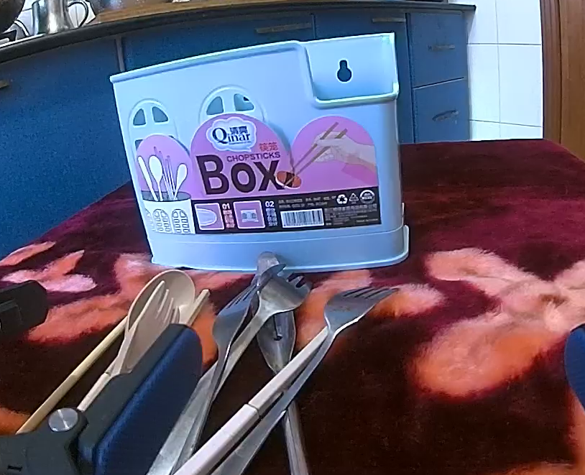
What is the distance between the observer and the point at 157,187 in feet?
0.95

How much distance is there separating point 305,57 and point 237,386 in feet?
0.57

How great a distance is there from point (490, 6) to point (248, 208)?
148.0cm

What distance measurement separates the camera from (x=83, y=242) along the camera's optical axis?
1.264ft

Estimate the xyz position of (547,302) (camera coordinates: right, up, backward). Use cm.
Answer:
(12.7, -3.6, -19.5)

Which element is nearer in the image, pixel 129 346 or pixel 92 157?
pixel 129 346

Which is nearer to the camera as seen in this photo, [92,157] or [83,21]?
[92,157]

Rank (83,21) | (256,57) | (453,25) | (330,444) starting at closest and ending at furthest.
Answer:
(330,444) < (256,57) < (83,21) < (453,25)

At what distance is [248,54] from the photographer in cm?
23.6

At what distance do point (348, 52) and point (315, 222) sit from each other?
0.388ft

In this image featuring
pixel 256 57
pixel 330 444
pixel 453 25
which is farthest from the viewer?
pixel 453 25

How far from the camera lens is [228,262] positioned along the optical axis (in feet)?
0.98

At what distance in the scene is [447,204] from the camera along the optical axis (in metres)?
0.34

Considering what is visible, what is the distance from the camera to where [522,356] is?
162 mm

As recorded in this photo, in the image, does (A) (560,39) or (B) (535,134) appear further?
(B) (535,134)

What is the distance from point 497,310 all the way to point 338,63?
7.55 inches

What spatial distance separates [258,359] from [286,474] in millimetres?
66

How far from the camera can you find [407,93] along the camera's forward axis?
1232 mm

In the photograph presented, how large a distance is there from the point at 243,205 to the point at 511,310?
0.556 feet

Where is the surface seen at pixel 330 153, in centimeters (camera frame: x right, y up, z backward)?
(2.1, 4.9, -25.2)

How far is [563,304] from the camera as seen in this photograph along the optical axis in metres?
0.19

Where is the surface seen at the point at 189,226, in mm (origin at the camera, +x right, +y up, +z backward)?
(-71, 7, -295)

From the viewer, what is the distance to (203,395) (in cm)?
17.3
